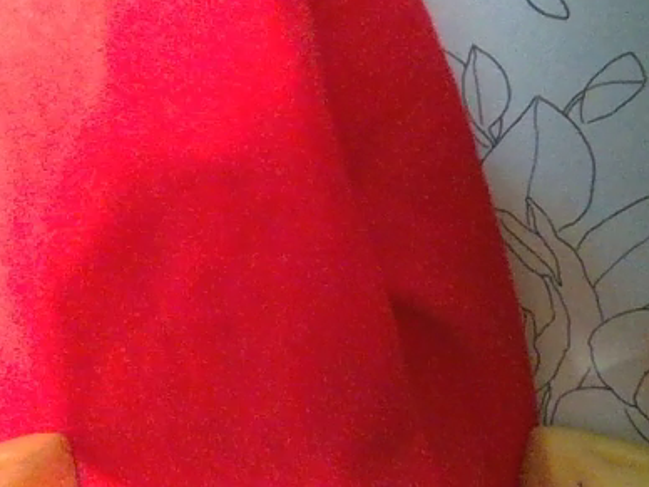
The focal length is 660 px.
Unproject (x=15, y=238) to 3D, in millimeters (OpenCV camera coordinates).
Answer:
(-48, -1, 99)

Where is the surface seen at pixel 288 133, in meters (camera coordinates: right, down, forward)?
(-0.005, -0.016, 0.093)

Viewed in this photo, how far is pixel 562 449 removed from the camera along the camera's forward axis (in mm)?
85

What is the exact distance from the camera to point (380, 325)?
0.093m

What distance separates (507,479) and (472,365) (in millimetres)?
17

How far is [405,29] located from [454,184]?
23mm

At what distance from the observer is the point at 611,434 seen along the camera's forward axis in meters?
0.093

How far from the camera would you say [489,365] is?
93 millimetres

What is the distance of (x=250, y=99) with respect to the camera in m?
0.093

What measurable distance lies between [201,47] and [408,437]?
6.3 cm

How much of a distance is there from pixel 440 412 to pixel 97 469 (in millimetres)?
52

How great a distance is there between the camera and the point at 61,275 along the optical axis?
0.320 ft

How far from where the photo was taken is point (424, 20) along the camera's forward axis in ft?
0.293

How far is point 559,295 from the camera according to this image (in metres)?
0.092

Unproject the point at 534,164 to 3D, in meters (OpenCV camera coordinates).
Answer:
(0.028, -0.011, 0.089)

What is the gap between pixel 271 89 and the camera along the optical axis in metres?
0.093

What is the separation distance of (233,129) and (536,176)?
0.140 ft

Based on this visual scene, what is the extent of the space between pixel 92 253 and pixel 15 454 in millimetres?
29
